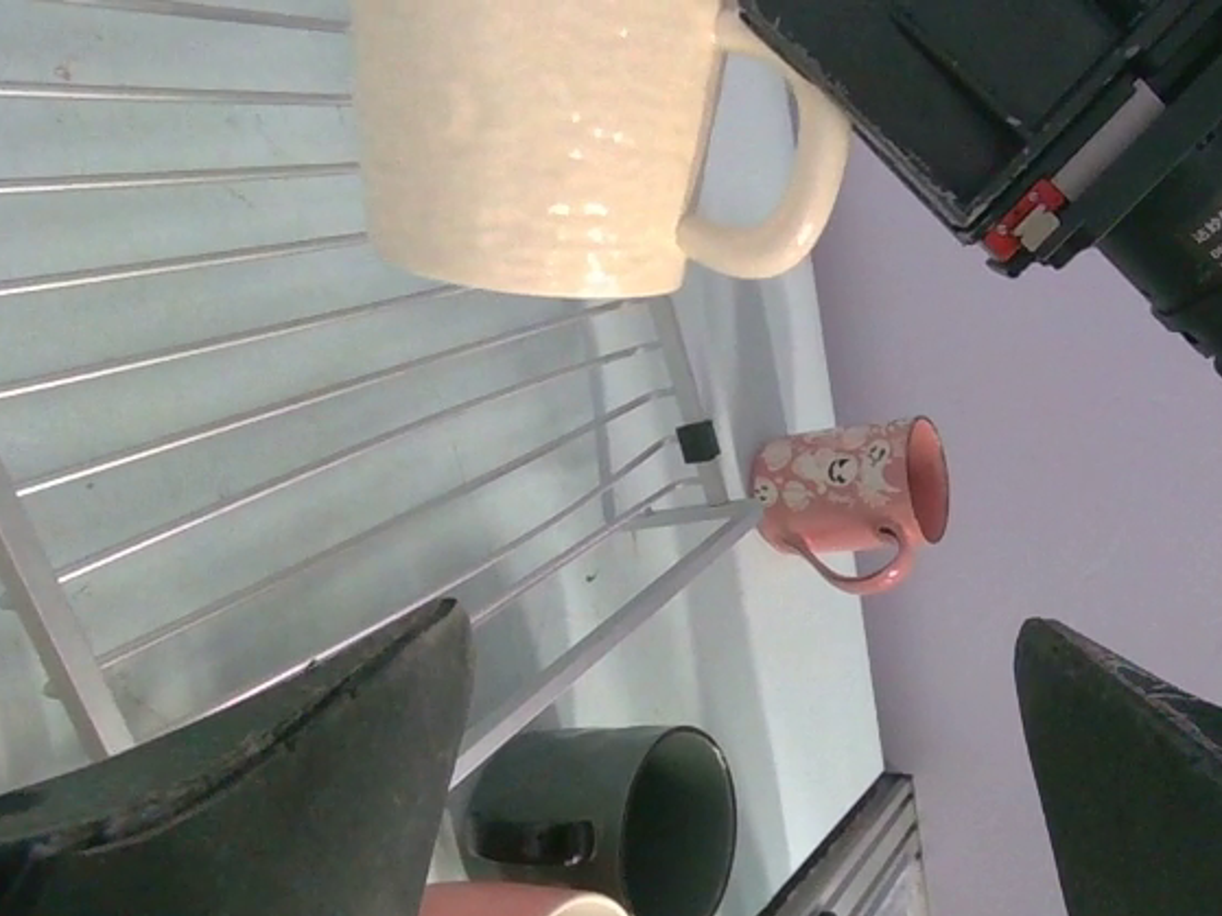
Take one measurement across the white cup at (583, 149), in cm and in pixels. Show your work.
Physical size ≈ 12.2 cm
Edge pixels: (361, 149), (847, 149)
Size in the image = 847 − 361 = 486 px
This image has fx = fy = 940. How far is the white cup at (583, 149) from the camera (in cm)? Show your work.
Depth = focal length × physical size / size in the image = 940 × 12.2 / 486 = 23.6 cm
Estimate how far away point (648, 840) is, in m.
0.428
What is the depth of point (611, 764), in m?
0.375
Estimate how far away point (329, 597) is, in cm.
35.2
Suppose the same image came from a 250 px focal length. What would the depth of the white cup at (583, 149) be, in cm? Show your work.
Depth = focal length × physical size / size in the image = 250 × 12.2 / 486 = 6.3 cm
